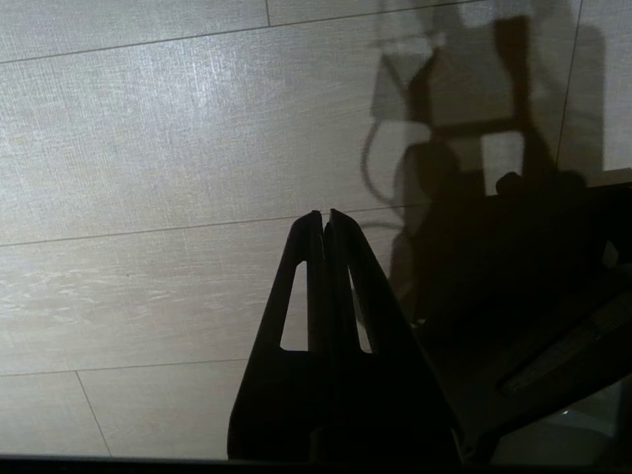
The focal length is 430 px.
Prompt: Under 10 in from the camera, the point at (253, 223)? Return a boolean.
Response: false

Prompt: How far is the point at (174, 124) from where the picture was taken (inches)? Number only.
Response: 17.2

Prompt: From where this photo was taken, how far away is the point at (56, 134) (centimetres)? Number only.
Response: 43.7

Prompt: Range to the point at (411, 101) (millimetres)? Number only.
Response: 438

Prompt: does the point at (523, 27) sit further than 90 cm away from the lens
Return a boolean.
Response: false

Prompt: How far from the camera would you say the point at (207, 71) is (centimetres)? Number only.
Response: 41.9

